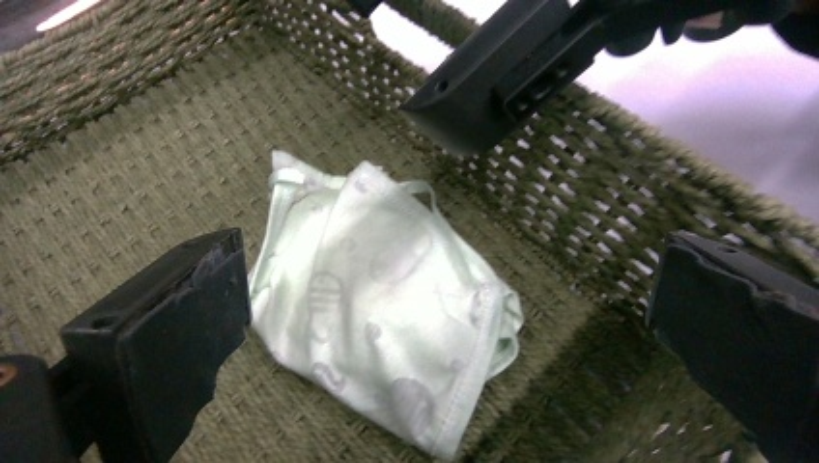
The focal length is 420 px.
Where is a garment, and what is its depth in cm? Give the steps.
Position in the image: (387, 317)
Endpoints: (270, 223), (505, 367)
Span in pixels = √((505 − 270)² + (367 − 223)²) = 276 px
Actual span ≈ 14.5 cm
Depth = focal length × actual span ÷ span in pixels = 420 × 14.5 ÷ 276 = 22.1 cm
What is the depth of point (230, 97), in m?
0.311
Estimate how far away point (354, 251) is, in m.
0.223
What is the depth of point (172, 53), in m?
0.308
